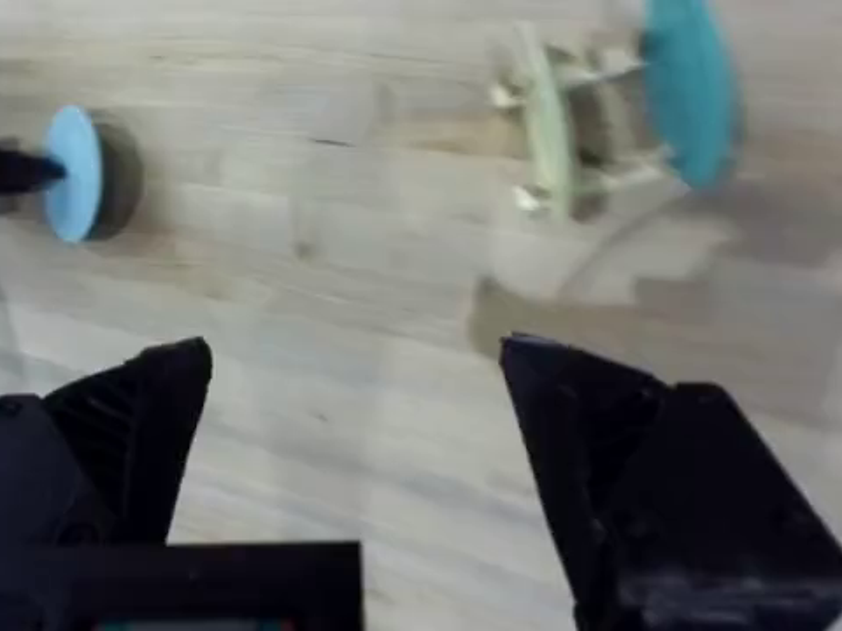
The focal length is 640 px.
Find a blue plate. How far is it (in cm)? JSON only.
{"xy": [72, 202], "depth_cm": 55.5}
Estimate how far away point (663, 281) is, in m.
0.408
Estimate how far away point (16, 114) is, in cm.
59.8
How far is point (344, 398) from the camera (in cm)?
49.6
